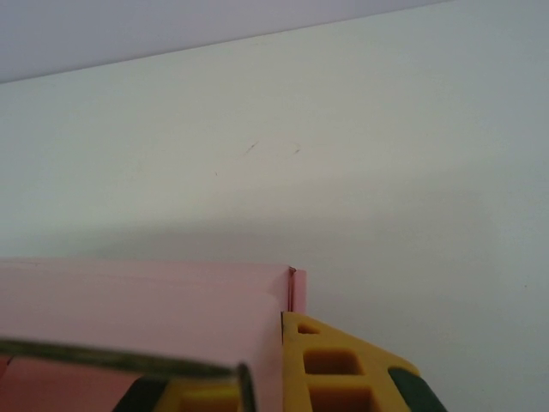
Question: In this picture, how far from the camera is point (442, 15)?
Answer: 0.37 m

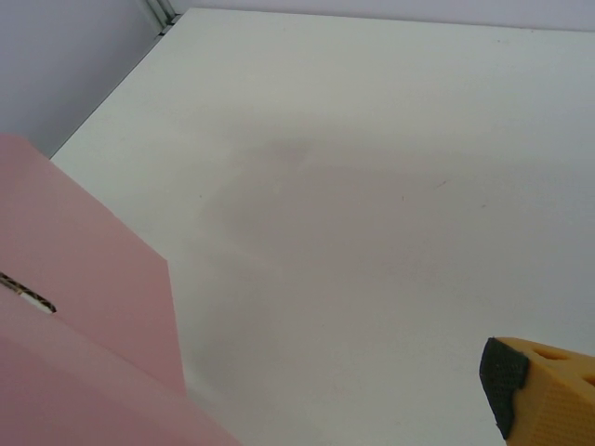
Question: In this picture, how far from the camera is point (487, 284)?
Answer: 0.28 m

